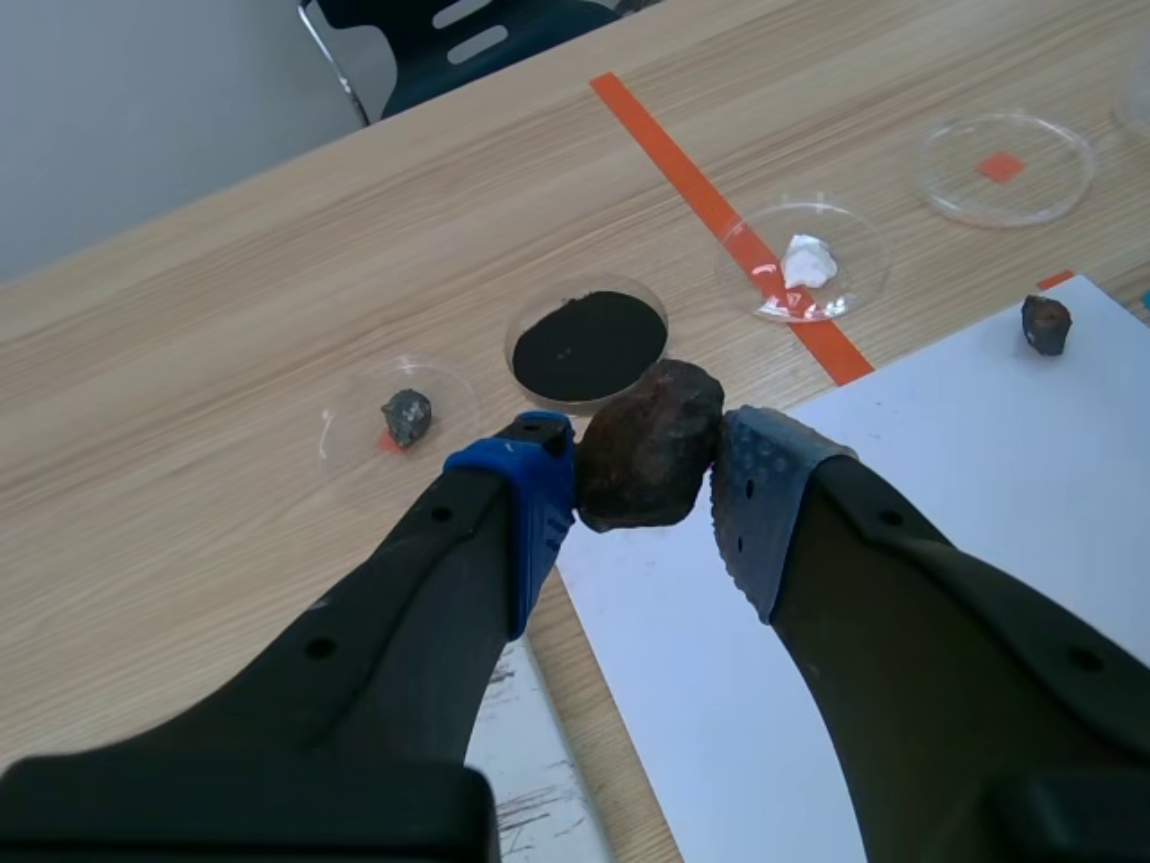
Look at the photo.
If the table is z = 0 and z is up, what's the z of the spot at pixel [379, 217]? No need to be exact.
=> 0 centimetres
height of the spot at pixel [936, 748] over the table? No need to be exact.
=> 19 centimetres
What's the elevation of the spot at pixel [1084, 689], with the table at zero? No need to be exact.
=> 21 centimetres
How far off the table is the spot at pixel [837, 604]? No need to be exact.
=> 18 centimetres
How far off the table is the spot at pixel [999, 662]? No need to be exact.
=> 21 centimetres
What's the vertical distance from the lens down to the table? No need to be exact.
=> 29 centimetres
